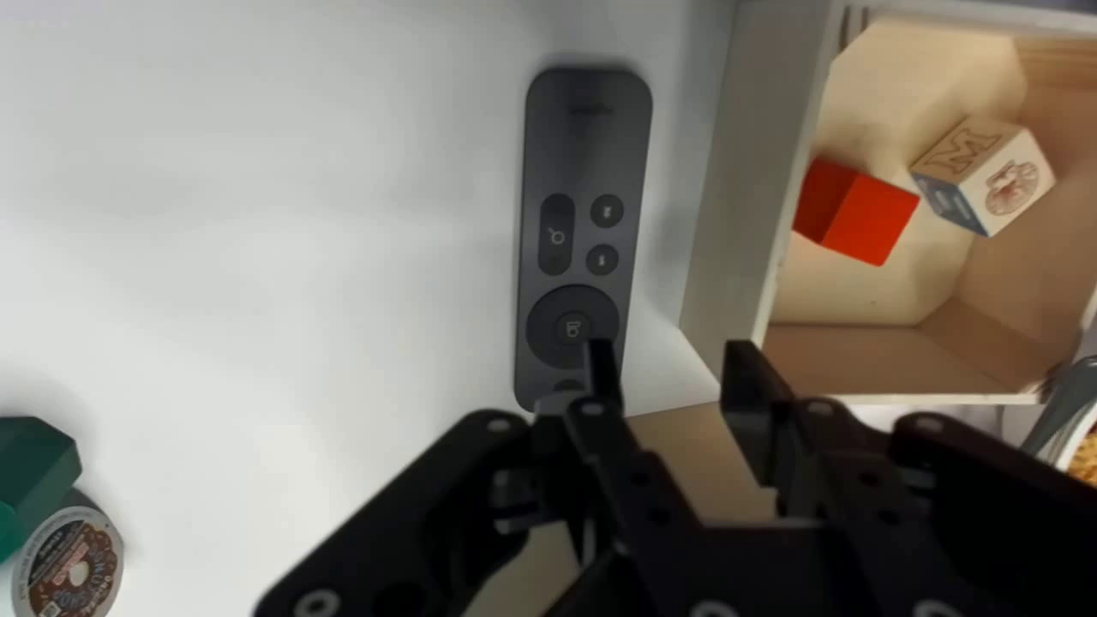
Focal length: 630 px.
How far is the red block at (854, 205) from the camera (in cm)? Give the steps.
Physical span: about 2.8 cm
Opposite edges: (835, 251), (868, 175)
Span in pixels = sqrt((868 - 835)^2 + (251 - 175)^2) = 83 px
Distance from the camera = focal length * physical span / span in pixels = 630 * 2.8 / 83 = 21.3 cm
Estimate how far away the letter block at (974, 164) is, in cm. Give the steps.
Physical span: about 4.0 cm
Opposite edges: (948, 132), (1018, 216)
Span in pixels = sqrt((1018 - 948)^2 + (216 - 132)^2) = 109 px
Distance from the camera = focal length * physical span / span in pixels = 630 * 4.0 / 109 = 23.1 cm
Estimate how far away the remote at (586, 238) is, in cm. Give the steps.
Physical span: about 4.5 cm
Opposite edges: (518, 236), (635, 241)
Span in pixels = sqrt((635 - 518)^2 + (241 - 236)^2) = 117 px
Distance from the camera = focal length * physical span / span in pixels = 630 * 4.5 / 117 = 24.2 cm
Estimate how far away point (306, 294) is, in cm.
24.1
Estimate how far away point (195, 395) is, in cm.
25.1
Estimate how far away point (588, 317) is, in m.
0.252
